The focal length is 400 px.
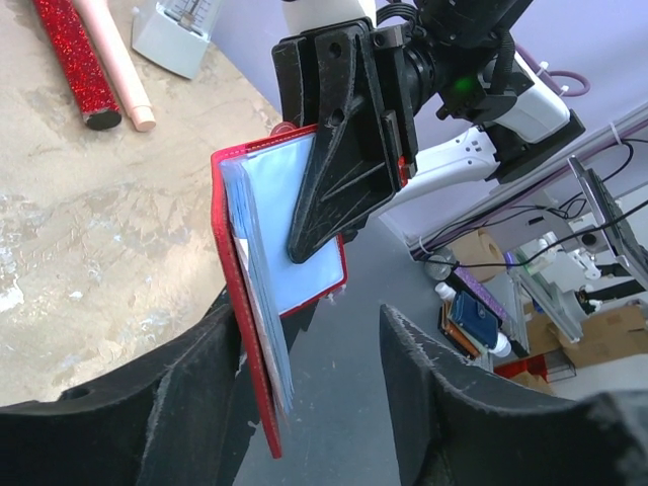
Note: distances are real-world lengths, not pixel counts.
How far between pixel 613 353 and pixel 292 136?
2.986 meters

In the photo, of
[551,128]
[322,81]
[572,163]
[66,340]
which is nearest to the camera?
[322,81]

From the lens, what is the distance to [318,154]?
0.697 ft

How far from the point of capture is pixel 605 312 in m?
2.475

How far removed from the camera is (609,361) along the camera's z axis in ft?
8.204

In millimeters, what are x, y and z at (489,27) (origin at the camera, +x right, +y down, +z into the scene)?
(102, -140, 251)

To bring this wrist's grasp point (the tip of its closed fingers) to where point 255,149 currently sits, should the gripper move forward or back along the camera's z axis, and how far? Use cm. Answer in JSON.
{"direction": "forward", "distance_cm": 4.3}

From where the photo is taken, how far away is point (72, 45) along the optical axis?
445 mm

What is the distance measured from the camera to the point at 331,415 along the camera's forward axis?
19.32 inches

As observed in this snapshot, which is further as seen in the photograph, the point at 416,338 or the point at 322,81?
the point at 322,81

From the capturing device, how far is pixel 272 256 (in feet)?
0.690

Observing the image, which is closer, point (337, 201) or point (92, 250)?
point (337, 201)

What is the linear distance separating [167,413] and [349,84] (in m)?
0.175

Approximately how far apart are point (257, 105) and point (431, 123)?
0.323 meters

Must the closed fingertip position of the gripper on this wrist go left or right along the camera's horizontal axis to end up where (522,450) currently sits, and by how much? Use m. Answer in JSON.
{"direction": "right", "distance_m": 0.032}

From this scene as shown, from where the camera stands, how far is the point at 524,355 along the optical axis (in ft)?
3.472

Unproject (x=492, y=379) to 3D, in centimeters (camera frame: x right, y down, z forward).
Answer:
(3.3, 2.7, 8.0)

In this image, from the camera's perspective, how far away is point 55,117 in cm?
42.4

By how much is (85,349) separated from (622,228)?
2.391 feet

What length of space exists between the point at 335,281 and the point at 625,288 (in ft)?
4.788

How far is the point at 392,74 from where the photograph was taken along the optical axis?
0.222 meters

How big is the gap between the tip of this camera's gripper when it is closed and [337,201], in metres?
0.095

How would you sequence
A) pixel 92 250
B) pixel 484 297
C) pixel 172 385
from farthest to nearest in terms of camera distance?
pixel 484 297, pixel 92 250, pixel 172 385

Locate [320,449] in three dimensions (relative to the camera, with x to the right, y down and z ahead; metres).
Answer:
(-0.012, 0.236, 0.457)

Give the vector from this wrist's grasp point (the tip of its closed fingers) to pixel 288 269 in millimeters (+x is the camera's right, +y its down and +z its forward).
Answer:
(-15, -11, 72)

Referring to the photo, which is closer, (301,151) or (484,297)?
(301,151)

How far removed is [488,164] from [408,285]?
32.5 centimetres
